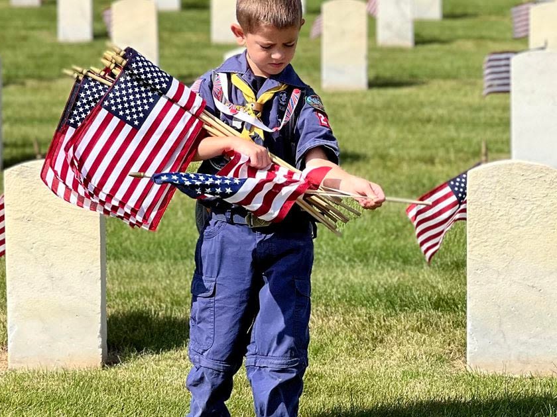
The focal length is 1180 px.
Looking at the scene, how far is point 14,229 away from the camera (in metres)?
5.47

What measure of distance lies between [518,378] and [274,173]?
2.05 m

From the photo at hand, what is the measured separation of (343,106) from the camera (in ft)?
48.9

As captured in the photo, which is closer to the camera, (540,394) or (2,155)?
(540,394)

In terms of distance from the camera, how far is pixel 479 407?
4963 millimetres

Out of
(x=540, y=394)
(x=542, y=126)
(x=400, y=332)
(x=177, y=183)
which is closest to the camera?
(x=177, y=183)

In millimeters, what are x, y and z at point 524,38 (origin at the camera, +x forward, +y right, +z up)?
(21594, 4469, 3086)

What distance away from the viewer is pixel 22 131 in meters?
13.2

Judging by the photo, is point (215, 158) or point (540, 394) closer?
point (215, 158)

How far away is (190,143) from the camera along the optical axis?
4.13 metres

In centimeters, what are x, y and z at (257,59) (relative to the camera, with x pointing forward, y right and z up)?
(395, -7, 50)

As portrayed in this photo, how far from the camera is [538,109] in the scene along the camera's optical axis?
417 inches

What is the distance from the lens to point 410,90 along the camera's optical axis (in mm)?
16337

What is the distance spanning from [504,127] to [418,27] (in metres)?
10.0

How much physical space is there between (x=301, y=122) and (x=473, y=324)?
182 centimetres

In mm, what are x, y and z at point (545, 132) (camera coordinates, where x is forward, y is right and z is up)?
(10683, 2395, 687)

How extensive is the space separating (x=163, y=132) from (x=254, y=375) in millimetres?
910

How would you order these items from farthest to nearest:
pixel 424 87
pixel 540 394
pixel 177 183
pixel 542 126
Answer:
pixel 424 87, pixel 542 126, pixel 540 394, pixel 177 183

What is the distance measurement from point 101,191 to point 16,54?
15910 millimetres

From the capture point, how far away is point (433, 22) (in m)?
23.9

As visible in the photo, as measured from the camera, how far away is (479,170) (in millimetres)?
5379

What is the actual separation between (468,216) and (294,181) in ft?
5.77

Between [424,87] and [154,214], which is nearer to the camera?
[154,214]
